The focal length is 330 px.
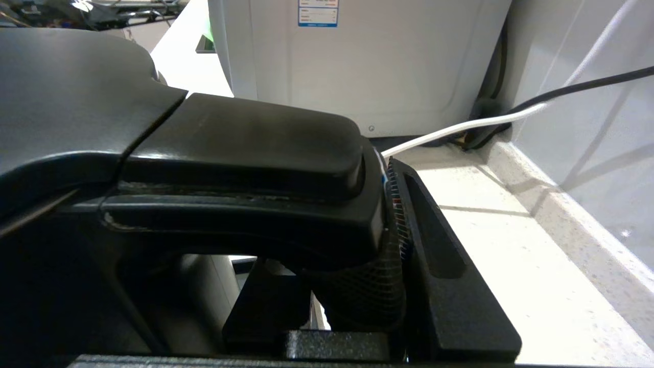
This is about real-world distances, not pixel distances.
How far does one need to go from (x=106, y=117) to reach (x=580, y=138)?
431 millimetres

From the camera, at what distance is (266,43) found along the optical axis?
37.0 cm

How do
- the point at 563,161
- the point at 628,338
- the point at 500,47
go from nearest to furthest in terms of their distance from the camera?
the point at 628,338 → the point at 563,161 → the point at 500,47

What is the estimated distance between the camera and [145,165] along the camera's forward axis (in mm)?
57

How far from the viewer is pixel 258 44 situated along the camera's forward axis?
1.211ft

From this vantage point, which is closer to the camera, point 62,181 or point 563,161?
point 62,181

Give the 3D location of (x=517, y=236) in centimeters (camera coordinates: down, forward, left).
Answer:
(5.9, 38.4, -22.1)

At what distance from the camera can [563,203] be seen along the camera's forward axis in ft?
1.22

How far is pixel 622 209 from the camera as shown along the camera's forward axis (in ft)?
1.04

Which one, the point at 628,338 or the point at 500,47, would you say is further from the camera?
the point at 500,47

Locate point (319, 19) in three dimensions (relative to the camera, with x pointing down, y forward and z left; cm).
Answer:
(-18.6, 36.5, 1.1)

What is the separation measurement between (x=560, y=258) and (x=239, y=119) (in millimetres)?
410

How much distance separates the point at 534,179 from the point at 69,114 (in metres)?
0.46

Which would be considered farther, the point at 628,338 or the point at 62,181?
the point at 628,338

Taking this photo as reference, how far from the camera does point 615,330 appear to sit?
29.9cm

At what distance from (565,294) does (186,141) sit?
391 mm

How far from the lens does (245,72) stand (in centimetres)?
38.7

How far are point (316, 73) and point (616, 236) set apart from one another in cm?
36.6

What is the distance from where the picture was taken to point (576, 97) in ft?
1.17

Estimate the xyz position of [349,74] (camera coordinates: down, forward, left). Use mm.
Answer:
(-142, 415, -26)

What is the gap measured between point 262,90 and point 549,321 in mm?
390

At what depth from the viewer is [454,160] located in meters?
0.50

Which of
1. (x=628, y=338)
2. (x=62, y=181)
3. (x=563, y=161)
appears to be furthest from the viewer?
(x=563, y=161)
